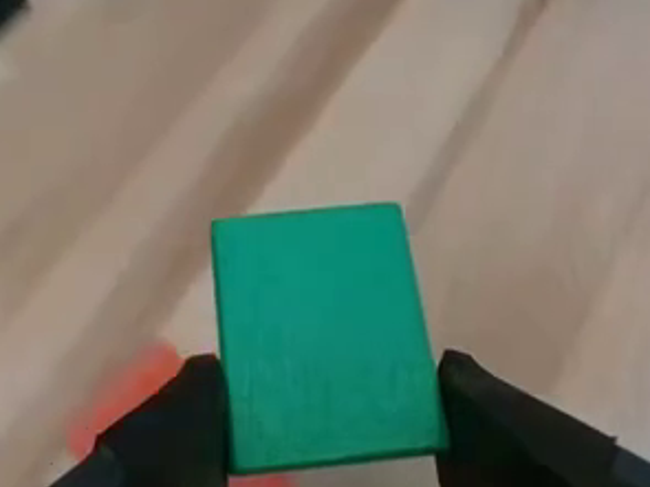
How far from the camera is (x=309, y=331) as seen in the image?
0.330 ft

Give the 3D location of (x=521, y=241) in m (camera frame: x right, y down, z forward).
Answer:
(0.048, 0.000, 0.181)

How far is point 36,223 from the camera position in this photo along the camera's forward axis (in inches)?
8.78

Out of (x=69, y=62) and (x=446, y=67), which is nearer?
(x=446, y=67)

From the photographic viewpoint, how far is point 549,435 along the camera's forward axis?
0.268 feet

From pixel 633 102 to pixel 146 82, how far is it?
160 millimetres

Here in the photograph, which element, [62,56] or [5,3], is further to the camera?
[5,3]

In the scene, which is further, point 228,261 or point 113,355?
point 113,355

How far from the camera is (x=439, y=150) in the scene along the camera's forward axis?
0.206 metres

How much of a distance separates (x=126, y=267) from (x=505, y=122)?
115 millimetres

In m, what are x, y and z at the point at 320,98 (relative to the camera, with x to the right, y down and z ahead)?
(-0.002, -0.046, 0.232)

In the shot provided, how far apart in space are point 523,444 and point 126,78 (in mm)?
223

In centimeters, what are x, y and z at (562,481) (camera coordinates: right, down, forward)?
(2.3, 2.3, 7.0)

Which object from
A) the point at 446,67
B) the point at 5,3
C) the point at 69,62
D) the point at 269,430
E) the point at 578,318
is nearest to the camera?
the point at 269,430

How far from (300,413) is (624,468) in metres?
0.039

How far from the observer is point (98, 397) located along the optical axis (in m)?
0.177

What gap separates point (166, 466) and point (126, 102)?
0.673 feet

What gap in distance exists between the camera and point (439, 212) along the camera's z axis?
192 mm

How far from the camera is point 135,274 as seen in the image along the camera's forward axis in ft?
0.659

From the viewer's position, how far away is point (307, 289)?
0.340 feet

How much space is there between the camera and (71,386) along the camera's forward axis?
18.1cm

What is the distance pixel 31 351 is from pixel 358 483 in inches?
3.88

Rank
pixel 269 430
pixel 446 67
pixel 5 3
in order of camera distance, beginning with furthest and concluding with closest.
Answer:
1. pixel 5 3
2. pixel 446 67
3. pixel 269 430
